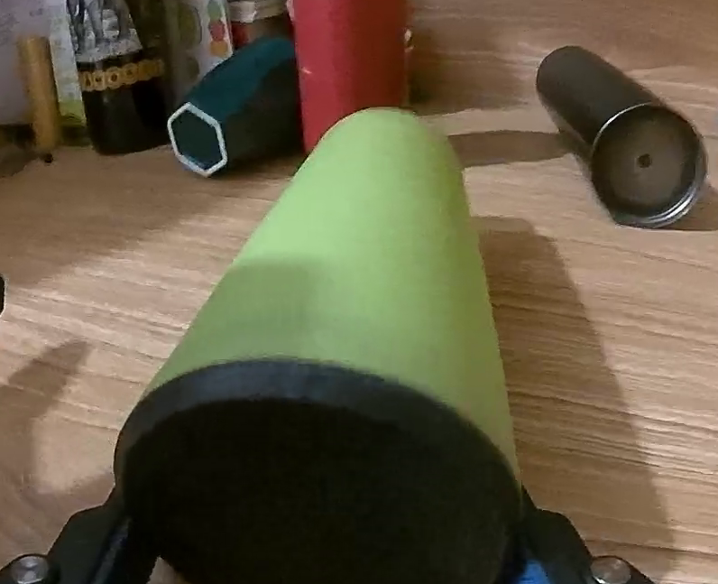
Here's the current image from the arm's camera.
**Question:** Please compute the straight-line distance between the surface at column 595, row 521 and the surface at column 418, row 477.
**Answer:** 2.8 inches.

**Question:** distance camera the surface at column 457, row 435
**Answer:** 2.9 inches.

**Question:** What distance separates the surface at column 513, row 509 from the green cup seen at column 371, row 264?
**Answer:** 1.9 inches.

**Question:** Tell me the distance from the viewpoint to the green cup seen at column 371, row 264.
**Answer:** 4.0 inches.

**Question:** Which is nearer to us in this shot, the surface at column 418, row 477 or the surface at column 553, row 407?
**Answer:** The surface at column 418, row 477.

